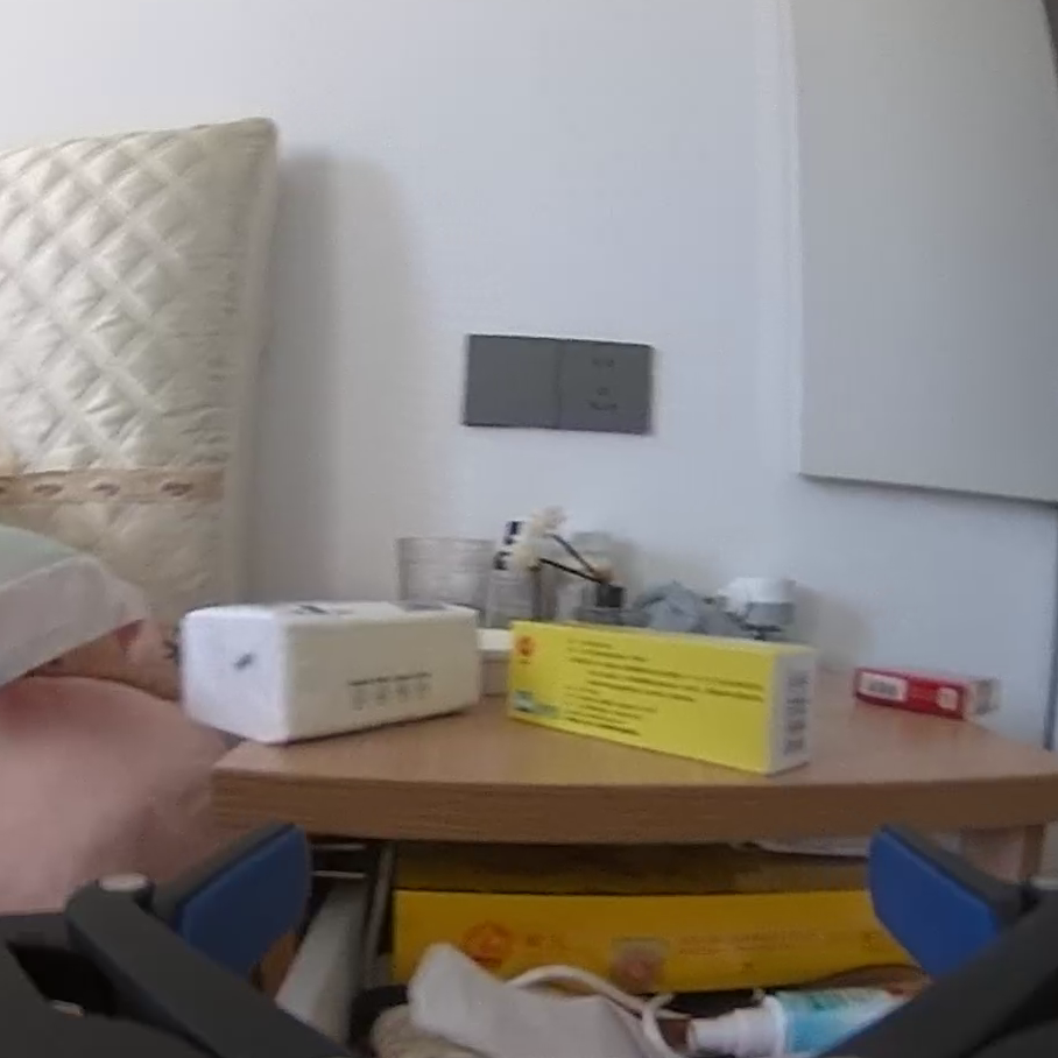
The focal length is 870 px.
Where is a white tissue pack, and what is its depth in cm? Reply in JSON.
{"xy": [290, 670], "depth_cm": 35.7}
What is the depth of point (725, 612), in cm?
74.9
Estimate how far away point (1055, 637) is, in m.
0.85
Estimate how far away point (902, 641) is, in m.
0.83
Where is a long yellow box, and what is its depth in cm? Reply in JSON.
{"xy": [731, 702], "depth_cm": 36.3}
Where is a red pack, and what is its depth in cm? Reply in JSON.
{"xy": [925, 691], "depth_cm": 50.8}
